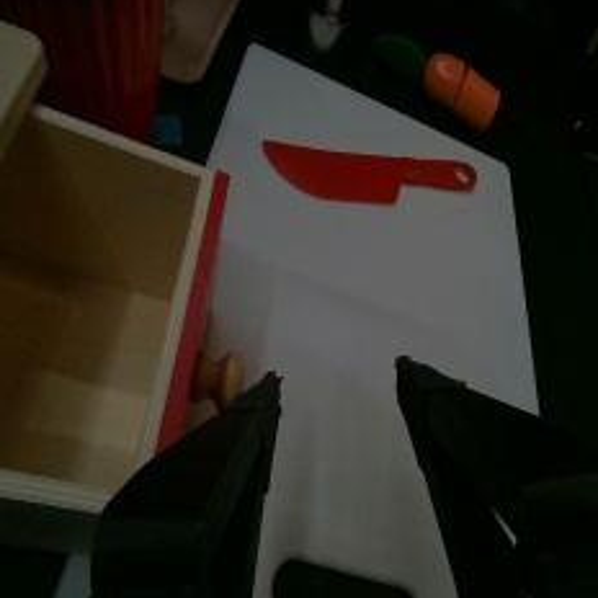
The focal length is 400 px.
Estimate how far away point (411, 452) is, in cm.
25.3
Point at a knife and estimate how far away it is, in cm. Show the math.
Location: (320, 173)
Endpoints: (365, 200), (370, 157)
Apparent size = √((370 - 365)² + (200 - 157)²) = 43 px
Physical size ≈ 3.5 cm
Depth = focal length · physical size / apparent size = 400 · 3.5 / 43 = 32.6 cm
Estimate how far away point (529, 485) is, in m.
0.073
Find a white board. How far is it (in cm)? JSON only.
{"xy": [320, 295], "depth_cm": 27.8}
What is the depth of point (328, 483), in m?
0.231
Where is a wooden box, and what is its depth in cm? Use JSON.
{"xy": [109, 243], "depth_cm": 19.7}
